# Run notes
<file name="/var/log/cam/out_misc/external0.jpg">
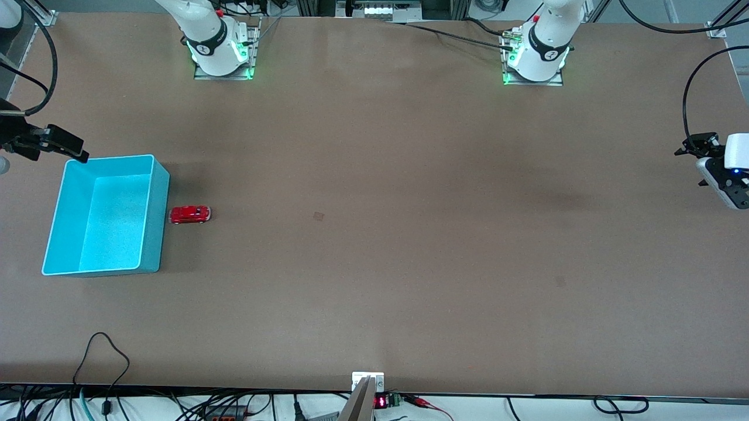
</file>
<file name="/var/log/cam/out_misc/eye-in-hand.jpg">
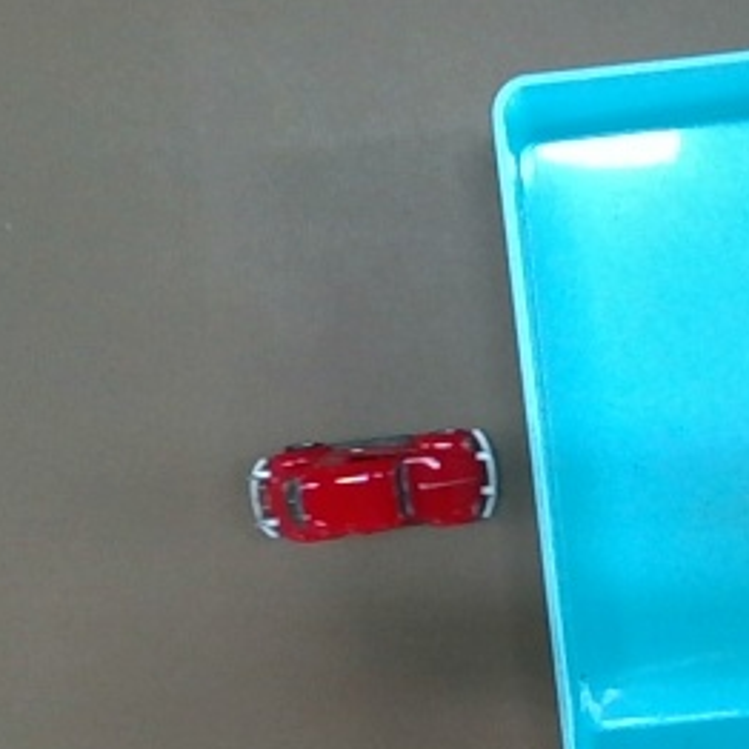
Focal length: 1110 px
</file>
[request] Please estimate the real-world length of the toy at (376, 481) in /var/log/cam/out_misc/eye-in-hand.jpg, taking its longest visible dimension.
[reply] 116 millimetres
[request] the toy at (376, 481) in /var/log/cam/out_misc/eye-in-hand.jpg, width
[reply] 41 millimetres
